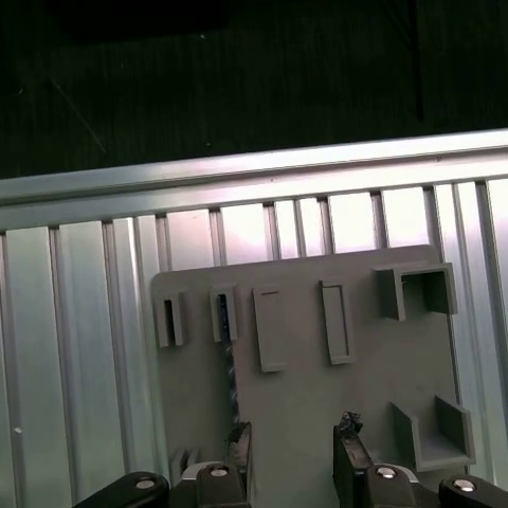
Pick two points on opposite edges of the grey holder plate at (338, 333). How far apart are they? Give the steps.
Real span ≈ 20.7 cm
Edges: (163, 398), (452, 367)
Apparent span = √((452 − 163)² + (398 − 367)²) = 291 px
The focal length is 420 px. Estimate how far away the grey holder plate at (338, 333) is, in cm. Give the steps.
Distance from the camera = focal length × real span / apparent span = 420 × 20.7 / 291 = 29.9 cm
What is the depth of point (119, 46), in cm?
110.9
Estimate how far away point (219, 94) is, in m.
1.106
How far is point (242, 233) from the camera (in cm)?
30.7
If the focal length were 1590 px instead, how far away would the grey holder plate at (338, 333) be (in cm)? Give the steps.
Distance from the camera = focal length × real span / apparent span = 1590 × 20.7 / 291 = 113.1 cm
